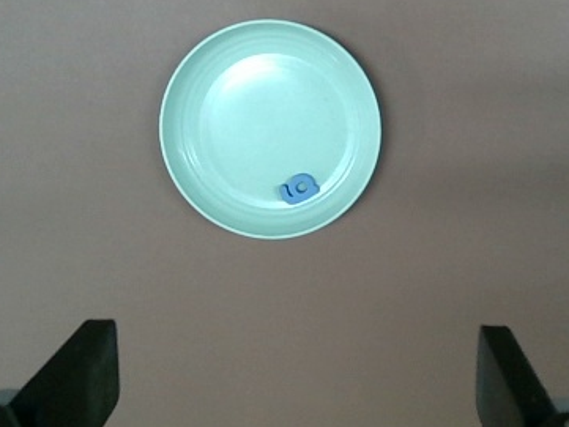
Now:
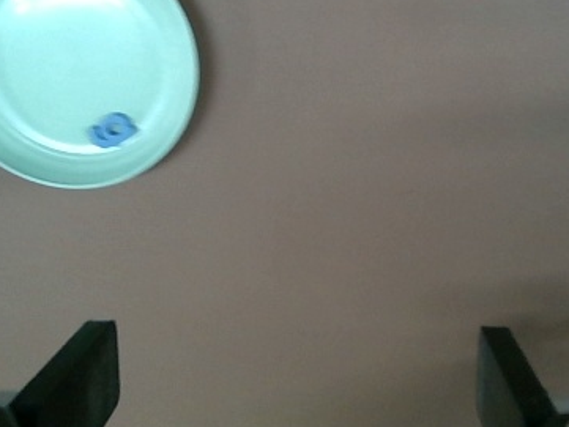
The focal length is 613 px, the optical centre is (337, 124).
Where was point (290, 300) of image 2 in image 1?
[444, 349]
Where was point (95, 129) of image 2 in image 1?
[284, 188]
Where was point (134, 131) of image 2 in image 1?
[317, 190]
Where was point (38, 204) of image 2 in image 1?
[226, 253]
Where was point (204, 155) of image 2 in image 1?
[375, 212]
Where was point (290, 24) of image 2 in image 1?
[456, 99]
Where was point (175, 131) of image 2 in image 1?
[357, 190]
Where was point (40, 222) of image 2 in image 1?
[226, 271]
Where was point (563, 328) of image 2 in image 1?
out of view
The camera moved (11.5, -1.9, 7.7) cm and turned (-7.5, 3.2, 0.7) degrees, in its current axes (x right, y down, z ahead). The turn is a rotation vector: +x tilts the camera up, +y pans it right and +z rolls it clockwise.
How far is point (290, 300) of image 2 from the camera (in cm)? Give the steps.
Same point in image 1: (444, 349)
Lens distortion: small
With the camera's turn undone = (444, 349) rotated by (7.5, -3.2, -0.7) degrees = (408, 259)
Disparity in x = 408 − 290 = 118 px
Pixels from centre = 408 − 337 = 71 px
Depth = (focal length × move right − pixels from centre × move ahead) ÷ disparity = (613 × 11.5 − 71 × 7.7) ÷ 118 = (7049.5 − 546.7) ÷ 118 = 6502.8 ÷ 118 = 55.1 cm
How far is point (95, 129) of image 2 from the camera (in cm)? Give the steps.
Same point in image 1: (284, 188)
Lens distortion: small
With the camera's turn undone = (284, 188) rotated by (7.5, -3.2, -0.7) degrees = (250, 109)
Disparity in x = 250 − 95 = 155 px
Pixels from centre = 250 − 337 = -87 px
Depth = (focal length × move right − pixels from centre × move ahead) ÷ disparity = (613 × 11.5 − (-87) × 7.7) ÷ 155 = (7049.5 − (-669.9)) ÷ 155 = 7719.4 ÷ 155 = 49.8 cm
